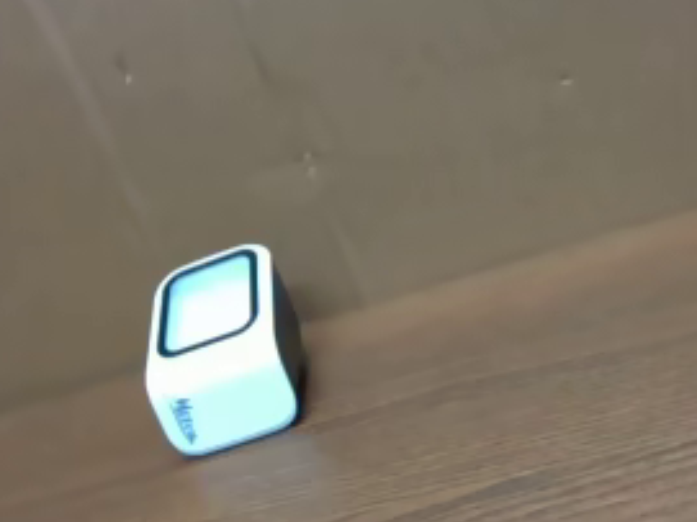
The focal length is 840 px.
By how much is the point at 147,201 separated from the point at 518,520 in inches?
16.31

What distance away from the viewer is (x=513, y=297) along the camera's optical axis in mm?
575

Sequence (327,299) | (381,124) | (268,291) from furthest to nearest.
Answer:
(327,299)
(381,124)
(268,291)

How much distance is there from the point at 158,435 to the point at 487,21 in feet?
1.20

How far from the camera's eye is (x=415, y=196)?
628mm

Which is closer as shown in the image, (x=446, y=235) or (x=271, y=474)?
(x=271, y=474)

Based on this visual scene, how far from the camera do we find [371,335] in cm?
60.6

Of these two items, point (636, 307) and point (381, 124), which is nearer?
point (636, 307)

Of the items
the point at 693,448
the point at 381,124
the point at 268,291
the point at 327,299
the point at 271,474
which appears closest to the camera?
the point at 693,448

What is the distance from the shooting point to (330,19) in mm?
588

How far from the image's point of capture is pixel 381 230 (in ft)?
2.11

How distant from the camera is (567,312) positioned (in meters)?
0.52

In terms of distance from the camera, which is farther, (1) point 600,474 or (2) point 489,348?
(2) point 489,348

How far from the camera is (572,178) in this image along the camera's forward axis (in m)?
0.60

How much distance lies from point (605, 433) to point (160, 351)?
0.945ft

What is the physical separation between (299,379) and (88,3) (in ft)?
1.00

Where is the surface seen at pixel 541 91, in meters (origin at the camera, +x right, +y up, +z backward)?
(0.134, 0.117, -0.581)

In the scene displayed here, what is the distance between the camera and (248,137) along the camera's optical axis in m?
0.63

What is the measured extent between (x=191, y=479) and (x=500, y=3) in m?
0.37

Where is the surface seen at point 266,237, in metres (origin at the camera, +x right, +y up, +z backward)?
(-0.064, 0.017, -0.663)

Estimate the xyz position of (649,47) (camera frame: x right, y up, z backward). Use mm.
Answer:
(202, 142, -558)

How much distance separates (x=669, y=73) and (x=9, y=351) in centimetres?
59.1

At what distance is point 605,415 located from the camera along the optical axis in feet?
1.36
